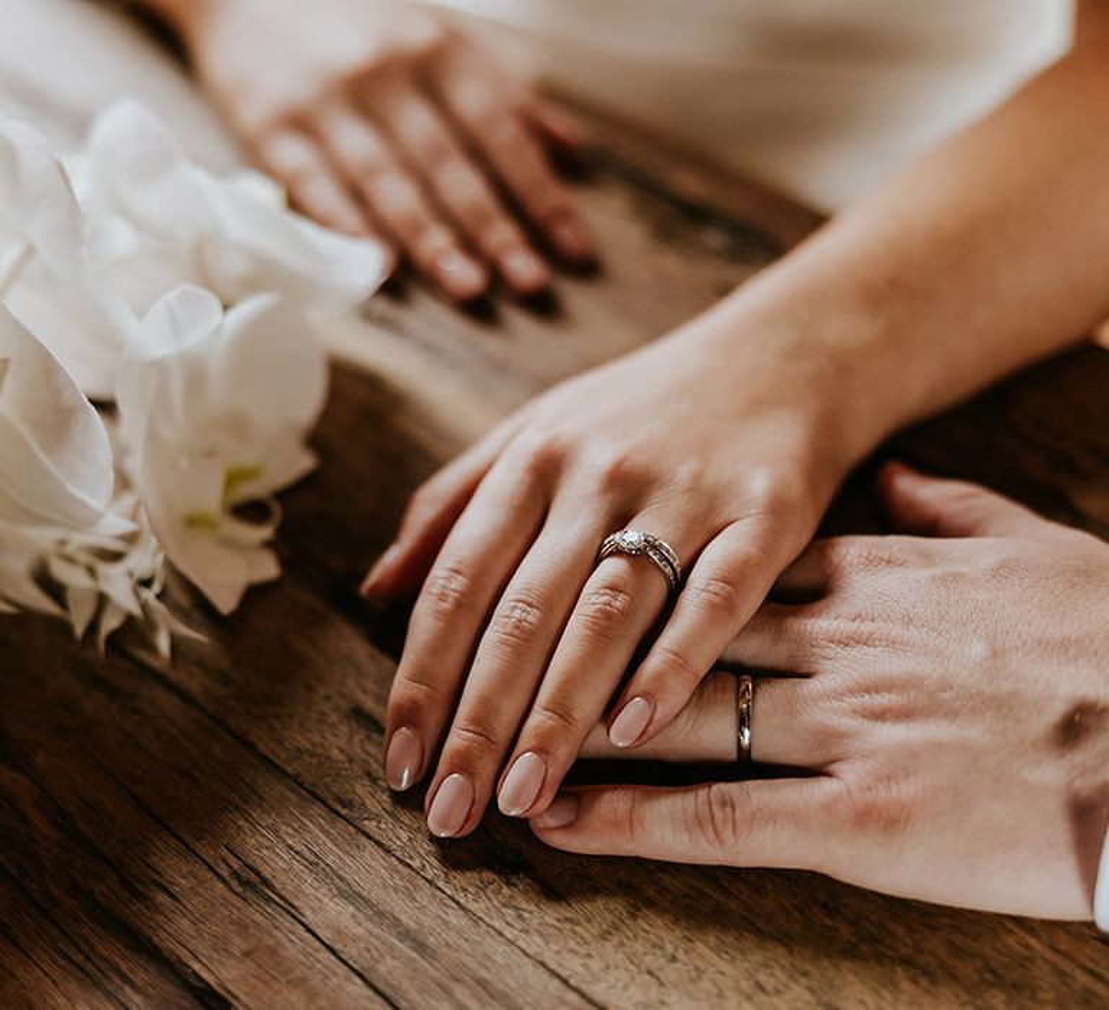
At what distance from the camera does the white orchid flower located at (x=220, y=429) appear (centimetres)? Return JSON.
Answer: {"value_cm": 44.1}
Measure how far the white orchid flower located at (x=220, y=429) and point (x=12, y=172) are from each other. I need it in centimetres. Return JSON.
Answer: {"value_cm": 8.3}
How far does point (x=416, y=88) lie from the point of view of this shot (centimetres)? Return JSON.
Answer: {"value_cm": 59.6}
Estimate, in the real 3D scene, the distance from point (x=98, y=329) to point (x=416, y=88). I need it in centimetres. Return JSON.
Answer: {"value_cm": 21.2}
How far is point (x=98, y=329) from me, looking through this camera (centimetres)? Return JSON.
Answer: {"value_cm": 41.9}
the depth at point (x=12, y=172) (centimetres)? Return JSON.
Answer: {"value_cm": 39.0}
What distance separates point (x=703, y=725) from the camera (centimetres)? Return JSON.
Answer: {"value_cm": 40.8}
